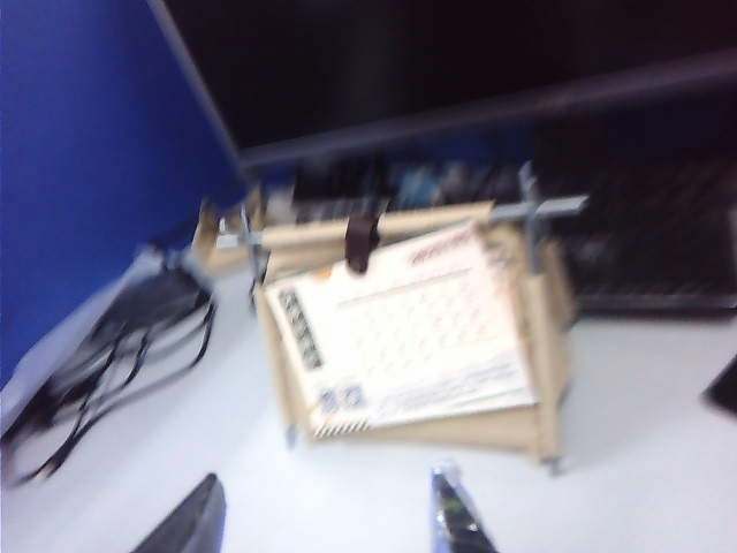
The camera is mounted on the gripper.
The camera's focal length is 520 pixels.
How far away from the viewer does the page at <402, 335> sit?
13 inches.
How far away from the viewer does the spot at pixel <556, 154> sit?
20 inches.
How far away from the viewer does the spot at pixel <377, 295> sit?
13 inches.
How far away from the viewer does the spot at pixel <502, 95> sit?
17 inches.
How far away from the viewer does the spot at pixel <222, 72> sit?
19 inches.
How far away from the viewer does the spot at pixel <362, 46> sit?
17 inches.
